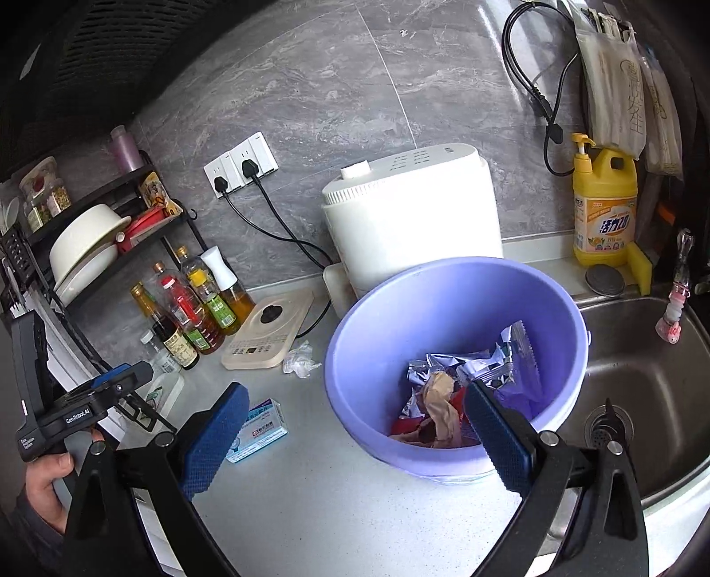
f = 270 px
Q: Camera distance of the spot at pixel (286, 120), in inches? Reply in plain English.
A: Measured from the camera, the spot at pixel (286, 120) is 16.0 in away.
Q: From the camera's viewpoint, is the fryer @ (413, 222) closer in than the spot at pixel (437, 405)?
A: no
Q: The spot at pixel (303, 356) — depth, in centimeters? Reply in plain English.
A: From the lens, the spot at pixel (303, 356) is about 45.2 cm away.
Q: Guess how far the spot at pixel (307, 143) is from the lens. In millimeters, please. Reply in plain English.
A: Along the camera's viewing axis, the spot at pixel (307, 143) is 432 mm out.
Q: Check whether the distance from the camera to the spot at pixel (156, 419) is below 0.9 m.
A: yes
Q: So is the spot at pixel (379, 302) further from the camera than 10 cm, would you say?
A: yes
